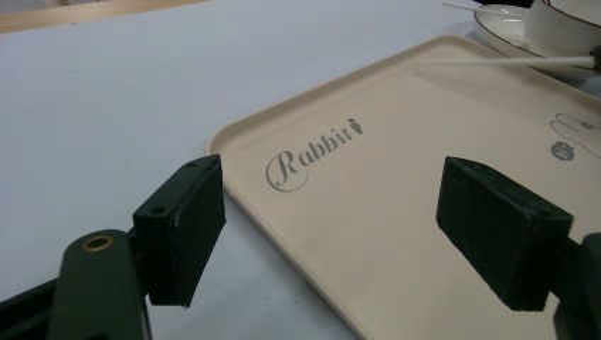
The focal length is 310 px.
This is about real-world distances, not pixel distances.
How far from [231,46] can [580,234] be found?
0.343 metres

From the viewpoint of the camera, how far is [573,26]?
32.7 cm

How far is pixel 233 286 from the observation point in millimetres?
161

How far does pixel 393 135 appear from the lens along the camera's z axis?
0.260 metres

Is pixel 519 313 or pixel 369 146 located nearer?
pixel 519 313

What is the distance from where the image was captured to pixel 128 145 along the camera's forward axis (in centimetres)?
21.7

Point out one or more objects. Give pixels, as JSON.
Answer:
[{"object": "plate", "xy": [503, 33]}]

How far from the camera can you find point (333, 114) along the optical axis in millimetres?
268

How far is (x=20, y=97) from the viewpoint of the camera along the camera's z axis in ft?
0.776

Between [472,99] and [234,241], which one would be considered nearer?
[234,241]

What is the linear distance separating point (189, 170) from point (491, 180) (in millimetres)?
83

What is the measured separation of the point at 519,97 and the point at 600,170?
0.350ft

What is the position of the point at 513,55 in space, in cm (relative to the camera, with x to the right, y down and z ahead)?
(25.3, -13.6, 36.2)

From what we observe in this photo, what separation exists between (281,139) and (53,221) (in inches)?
5.92

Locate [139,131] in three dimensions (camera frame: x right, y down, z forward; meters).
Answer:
(-0.120, -0.029, 0.228)

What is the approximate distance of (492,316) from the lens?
167mm

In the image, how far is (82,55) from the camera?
283 millimetres

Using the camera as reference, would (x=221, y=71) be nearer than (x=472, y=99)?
Yes
